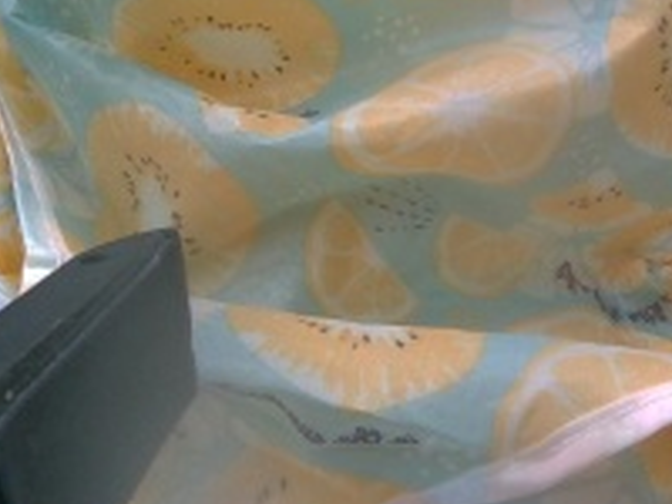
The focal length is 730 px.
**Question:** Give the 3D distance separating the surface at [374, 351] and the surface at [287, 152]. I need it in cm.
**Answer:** 5.0

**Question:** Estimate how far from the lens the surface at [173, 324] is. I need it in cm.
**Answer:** 9.1

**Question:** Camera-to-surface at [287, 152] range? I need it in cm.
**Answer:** 16.0

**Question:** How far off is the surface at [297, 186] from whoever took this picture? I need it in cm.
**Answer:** 16.5

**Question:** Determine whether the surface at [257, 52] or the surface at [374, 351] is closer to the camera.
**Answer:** surface at [374, 351]

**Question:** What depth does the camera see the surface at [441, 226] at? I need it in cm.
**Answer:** 17.6

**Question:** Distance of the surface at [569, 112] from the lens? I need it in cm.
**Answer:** 16.1

